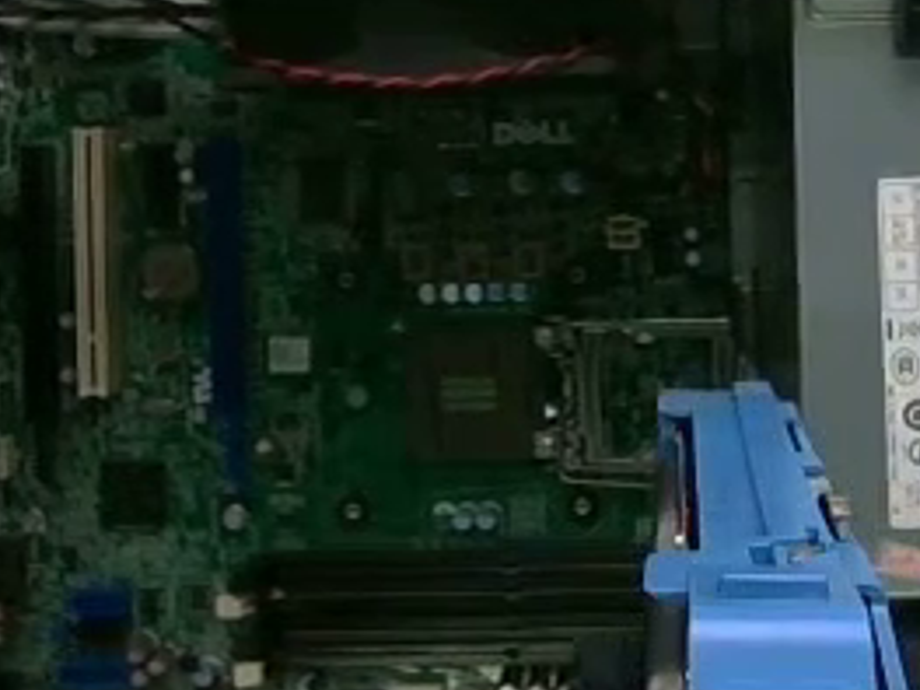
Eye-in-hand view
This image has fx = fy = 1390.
Does a 2 inches opening suffice to grasp the square chip at pixel (473, 415) across its width? Return a boolean.
Answer:
true
